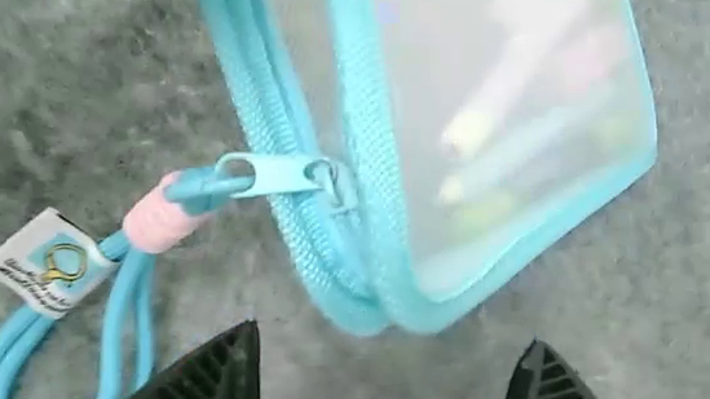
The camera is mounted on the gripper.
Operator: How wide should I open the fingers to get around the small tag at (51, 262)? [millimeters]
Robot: 26
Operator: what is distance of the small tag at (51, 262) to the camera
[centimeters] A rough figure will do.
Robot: 18
